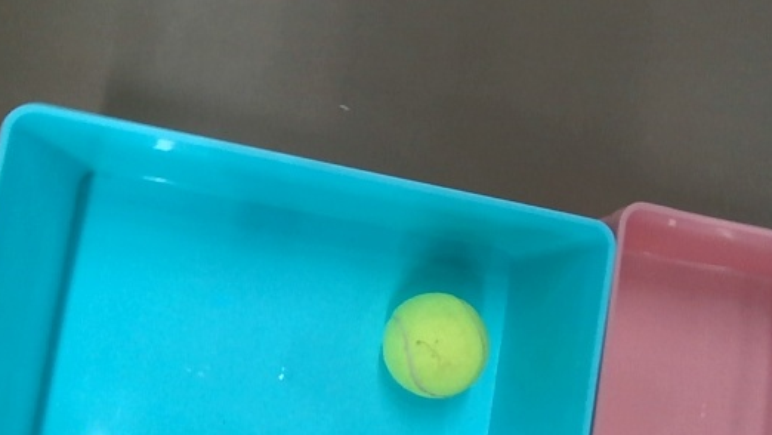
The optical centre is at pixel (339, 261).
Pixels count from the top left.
Express the location of the yellow-green tennis ball relative to the camera as a 3D vector in mm, with the axes being x right, y down, z forward.
(57, 51, 339)
